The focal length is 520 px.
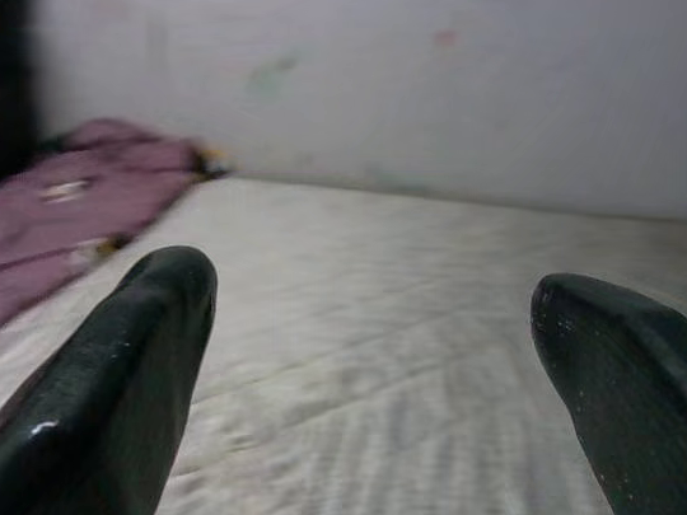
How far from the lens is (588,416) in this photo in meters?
0.084

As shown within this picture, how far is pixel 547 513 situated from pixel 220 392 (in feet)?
1.343

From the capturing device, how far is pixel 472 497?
1.807 feet

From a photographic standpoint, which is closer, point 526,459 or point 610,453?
point 610,453

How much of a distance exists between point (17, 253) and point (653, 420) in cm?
108.0

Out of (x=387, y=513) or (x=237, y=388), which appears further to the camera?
(x=237, y=388)

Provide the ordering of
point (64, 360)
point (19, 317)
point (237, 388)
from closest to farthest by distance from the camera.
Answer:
point (64, 360) → point (237, 388) → point (19, 317)

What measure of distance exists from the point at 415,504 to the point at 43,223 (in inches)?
36.35

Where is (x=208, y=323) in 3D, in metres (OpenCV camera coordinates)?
(-0.027, 0.013, 0.102)

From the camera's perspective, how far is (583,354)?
85mm

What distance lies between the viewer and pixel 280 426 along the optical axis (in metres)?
0.630

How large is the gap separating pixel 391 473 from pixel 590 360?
1.770ft

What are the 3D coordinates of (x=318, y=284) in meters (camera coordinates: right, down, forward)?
(-0.045, 0.048, 0.934)

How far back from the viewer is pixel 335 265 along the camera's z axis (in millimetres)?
1002

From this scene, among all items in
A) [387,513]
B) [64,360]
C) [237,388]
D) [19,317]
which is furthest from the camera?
[19,317]

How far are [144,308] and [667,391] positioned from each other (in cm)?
7.1

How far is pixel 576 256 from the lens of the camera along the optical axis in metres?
1.077

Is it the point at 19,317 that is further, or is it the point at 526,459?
the point at 19,317

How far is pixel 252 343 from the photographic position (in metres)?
0.777

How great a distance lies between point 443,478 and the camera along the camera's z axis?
1.874 feet

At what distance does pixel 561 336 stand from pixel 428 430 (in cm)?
58.0

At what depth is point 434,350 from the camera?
77.6 centimetres

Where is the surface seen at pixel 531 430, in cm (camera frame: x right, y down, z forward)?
(23.2, 21.4, 64.1)
